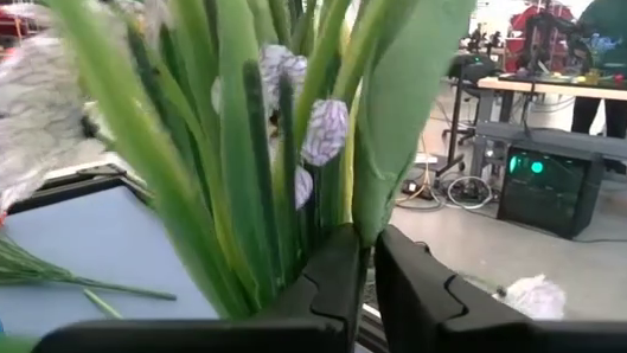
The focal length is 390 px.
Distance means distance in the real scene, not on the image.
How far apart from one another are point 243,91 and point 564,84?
2.447m

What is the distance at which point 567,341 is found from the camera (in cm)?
3.5

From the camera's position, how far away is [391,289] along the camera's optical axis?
8.5 centimetres

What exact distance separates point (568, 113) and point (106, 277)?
275.8 cm

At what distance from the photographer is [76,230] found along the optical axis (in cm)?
50.8

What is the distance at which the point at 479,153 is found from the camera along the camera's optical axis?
8.405 feet

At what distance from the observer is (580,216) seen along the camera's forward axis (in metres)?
2.115

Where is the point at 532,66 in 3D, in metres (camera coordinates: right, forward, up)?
(1.398, 2.364, 0.699)

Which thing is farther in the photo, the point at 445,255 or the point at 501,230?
the point at 501,230

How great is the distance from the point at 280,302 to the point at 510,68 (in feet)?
9.168

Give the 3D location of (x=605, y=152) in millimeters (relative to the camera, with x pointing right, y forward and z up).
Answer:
(1623, 2040, 136)

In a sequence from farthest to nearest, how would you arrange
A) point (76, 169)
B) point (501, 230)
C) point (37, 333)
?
point (501, 230) > point (76, 169) > point (37, 333)

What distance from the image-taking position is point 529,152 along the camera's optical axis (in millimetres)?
2167

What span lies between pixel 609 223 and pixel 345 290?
2.919m

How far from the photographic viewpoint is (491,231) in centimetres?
222.2

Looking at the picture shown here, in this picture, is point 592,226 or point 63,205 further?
point 592,226

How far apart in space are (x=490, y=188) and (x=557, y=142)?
53.2cm

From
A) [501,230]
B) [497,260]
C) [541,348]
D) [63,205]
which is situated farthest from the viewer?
[501,230]

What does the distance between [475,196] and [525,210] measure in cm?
38.7

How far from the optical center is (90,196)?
0.612 m

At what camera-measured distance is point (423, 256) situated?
0.266 feet

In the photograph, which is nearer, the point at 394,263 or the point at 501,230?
the point at 394,263

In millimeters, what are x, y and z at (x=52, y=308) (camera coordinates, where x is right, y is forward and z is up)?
(-246, 369, -125)
